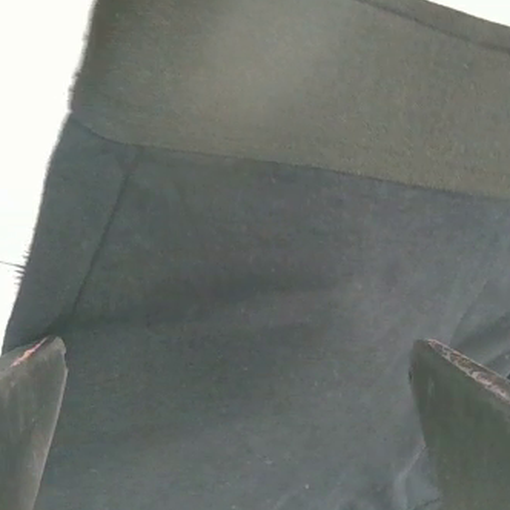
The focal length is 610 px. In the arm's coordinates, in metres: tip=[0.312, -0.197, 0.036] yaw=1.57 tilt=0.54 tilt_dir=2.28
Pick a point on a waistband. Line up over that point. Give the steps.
Waistband: at (234, 48)
Where the gripper would land: (205, 309)
Gap right in the image ≈ 0.007 m
Gap up in the image ≈ 0.068 m
Image right, in the arm's axes = (cos(yaw), sin(yaw)) = (cos(1.57), sin(1.57)) = (0.001, 1.000)
Image up, in the arm's axes = (-sin(yaw), cos(yaw)) = (-1.000, 0.001)
Move = gap right · image right + gap up · image up = 0.007 · (0.001, 1.000) + 0.068 · (-1.000, 0.001) = (-0.068, 0.007) m
Target = tip + move = (0.312, -0.197) + (-0.068, 0.007) = (0.244, -0.190) m
Distance to move = √((-0.068)² + 0.007²) = 0.068 m
Lined up already (within 0.02 m)? 0.068 ≥ 0.02, so no
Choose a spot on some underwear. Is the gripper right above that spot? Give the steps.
Underwear: at (317, 171)
Where the gripper would land: (205, 309)
Gap right in the image ≈ 0.031 m
Gap up in the image ≈ 0.036 m
Image right, in the arm's axes = (cos(yaw), sin(yaw)) = (cos(1.57), sin(1.57)) = (0.001, 1.000)
Image up, in the arm's axes = (-sin(yaw), cos(yaw)) = (-1.000, 0.001)
Move = gap right · image right + gap up · image up = 0.031 · (0.001, 1.000) + 0.036 · (-1.000, 0.001) = (-0.036, 0.031) m
Target = tip + move = (0.312, -0.197) + (-0.036, 0.031) = (0.276, -0.166) m
Distance to move = √((-0.036)² + 0.031²) = 0.048 m
Lined up (within 0.02 m)? 0.048 ≥ 0.02, so no
